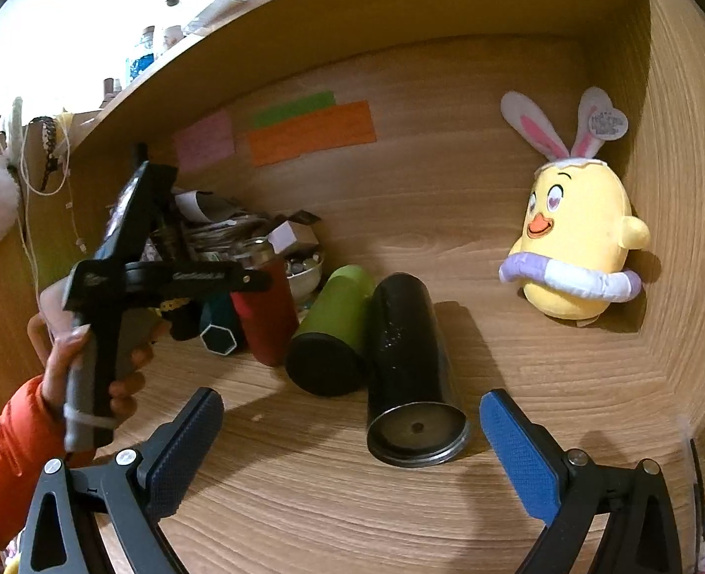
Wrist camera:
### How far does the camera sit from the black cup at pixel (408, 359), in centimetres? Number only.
18.8

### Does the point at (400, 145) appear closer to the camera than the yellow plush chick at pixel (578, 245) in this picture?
nope

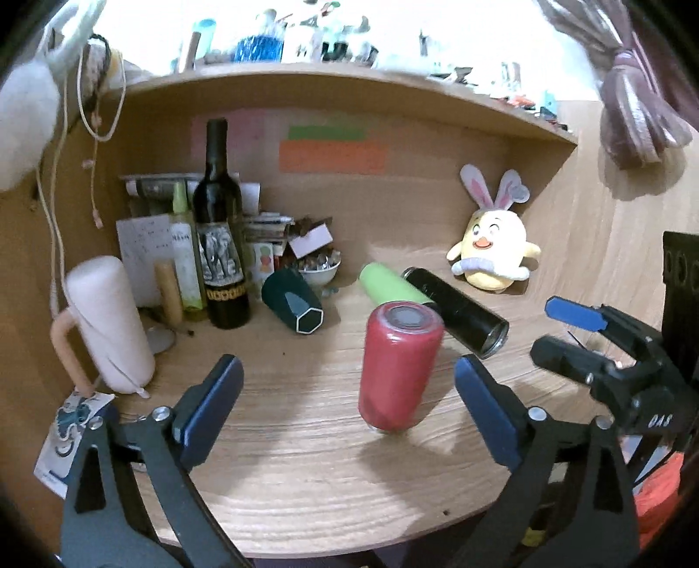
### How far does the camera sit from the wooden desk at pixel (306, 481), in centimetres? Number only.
18.2

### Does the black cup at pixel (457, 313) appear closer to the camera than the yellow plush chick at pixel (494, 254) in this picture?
yep

